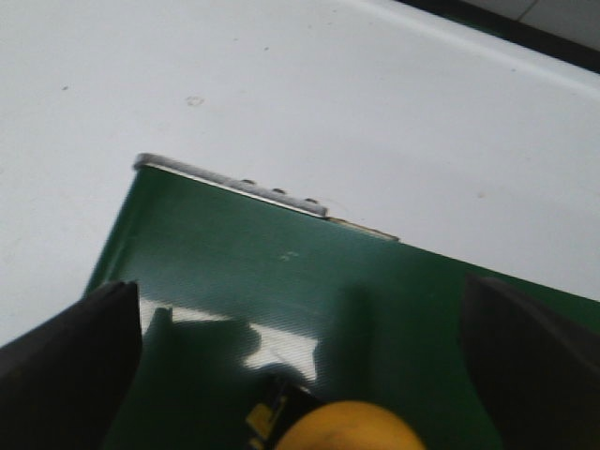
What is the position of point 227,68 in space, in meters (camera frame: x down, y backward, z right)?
(-0.081, -0.277, -0.044)

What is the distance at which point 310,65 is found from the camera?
0.29 metres

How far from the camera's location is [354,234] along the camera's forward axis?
0.612 ft

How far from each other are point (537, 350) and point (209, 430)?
120 mm

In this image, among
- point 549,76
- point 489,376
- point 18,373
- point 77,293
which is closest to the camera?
point 18,373

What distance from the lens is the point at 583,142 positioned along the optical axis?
0.30 meters

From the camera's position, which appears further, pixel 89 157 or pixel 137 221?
pixel 89 157

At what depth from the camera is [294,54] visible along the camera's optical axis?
0.29 meters

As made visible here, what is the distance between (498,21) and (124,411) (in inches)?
12.62

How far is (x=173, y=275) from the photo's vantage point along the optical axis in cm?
17.2

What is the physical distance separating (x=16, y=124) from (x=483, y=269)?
243mm

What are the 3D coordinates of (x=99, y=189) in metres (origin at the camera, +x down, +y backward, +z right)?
(-0.008, -0.244, -0.106)

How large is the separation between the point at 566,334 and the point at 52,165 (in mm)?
245

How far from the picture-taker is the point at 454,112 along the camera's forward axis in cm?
29.5

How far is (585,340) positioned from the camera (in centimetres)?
7.3

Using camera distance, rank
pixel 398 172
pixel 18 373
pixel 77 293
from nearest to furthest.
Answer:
1. pixel 18 373
2. pixel 77 293
3. pixel 398 172

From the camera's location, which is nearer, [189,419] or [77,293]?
[189,419]

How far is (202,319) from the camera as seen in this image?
16.9 cm

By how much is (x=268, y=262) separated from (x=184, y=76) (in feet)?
0.48

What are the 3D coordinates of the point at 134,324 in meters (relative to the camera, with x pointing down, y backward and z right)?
(0.026, -0.099, -0.036)

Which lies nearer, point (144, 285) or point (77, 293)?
point (144, 285)

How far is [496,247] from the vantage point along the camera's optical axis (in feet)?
0.89

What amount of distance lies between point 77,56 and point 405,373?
24.0 cm
